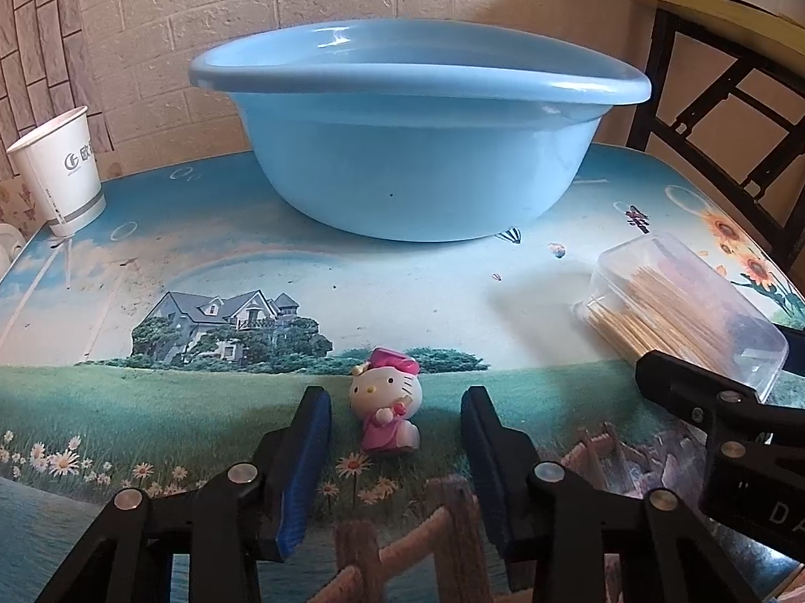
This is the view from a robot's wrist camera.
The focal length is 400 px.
After rotating the image a quarter turn to the right, would the paper cup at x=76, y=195 sit above or below the figurine?
Above
Name the side of the figurine where the paper cup isn't, right or left.
Right
